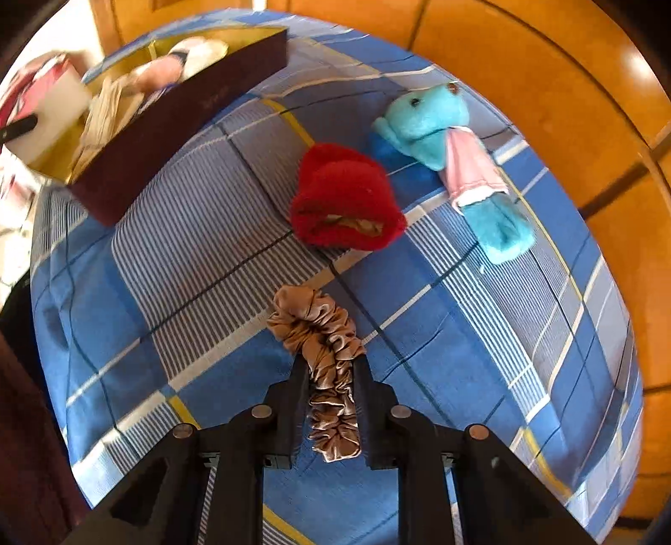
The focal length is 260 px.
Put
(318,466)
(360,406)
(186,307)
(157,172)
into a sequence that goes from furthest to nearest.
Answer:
(157,172) > (186,307) > (318,466) > (360,406)

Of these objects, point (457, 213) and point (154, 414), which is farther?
point (457, 213)

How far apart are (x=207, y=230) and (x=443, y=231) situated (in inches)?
5.87

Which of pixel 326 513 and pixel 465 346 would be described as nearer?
pixel 326 513

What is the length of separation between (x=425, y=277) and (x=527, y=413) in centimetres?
13.3

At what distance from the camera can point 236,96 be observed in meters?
0.193

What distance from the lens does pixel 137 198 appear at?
0.142m

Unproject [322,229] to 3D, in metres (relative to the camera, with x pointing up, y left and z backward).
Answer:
(0.022, 0.007, -0.130)

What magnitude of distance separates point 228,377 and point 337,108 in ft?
0.683

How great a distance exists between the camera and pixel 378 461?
0.201 feet

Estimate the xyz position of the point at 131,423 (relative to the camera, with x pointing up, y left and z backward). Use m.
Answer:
(-0.081, 0.113, -0.091)

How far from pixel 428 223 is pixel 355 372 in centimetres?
10.8

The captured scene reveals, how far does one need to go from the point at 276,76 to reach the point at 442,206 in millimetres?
223

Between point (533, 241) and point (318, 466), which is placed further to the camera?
point (533, 241)

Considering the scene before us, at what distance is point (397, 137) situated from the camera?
0.543ft

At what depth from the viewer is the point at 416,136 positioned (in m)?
0.158

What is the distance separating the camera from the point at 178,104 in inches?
5.30

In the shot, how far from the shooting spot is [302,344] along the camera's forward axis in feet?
0.376

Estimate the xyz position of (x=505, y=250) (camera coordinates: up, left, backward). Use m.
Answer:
(0.017, -0.112, -0.144)

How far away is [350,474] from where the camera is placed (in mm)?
104

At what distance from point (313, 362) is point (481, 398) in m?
0.111

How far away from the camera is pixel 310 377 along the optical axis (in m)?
0.106

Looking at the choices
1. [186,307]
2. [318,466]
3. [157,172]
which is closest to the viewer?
[318,466]
